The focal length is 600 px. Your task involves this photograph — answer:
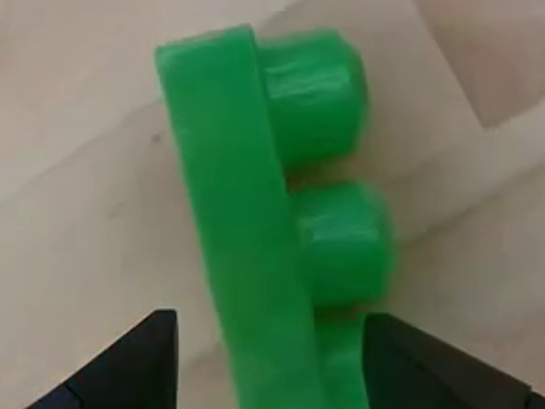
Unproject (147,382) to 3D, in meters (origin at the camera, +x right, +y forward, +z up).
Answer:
(-0.016, 0.075, -0.023)

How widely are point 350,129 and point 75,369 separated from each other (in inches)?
4.05

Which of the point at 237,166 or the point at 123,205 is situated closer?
the point at 237,166

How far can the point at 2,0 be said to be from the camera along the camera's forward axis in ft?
0.482

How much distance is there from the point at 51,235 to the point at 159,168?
36mm

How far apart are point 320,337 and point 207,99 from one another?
0.180 feet

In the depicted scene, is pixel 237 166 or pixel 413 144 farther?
pixel 413 144

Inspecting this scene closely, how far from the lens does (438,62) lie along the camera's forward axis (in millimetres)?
145

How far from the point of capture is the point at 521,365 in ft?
0.519

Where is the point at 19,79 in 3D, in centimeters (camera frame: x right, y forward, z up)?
(-6.5, 15.0, 3.2)

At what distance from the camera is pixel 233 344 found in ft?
0.405

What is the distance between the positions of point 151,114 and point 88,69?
20mm

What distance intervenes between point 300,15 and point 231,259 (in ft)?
0.201

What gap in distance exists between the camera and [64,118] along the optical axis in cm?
15.2

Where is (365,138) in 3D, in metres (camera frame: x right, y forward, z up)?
(0.022, 0.149, 0.016)

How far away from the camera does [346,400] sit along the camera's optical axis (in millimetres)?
128

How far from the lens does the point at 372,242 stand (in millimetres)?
127

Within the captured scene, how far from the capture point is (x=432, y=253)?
0.504 ft

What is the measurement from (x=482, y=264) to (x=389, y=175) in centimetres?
3.2

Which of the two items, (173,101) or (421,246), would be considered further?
(421,246)

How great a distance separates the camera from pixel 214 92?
0.117 m
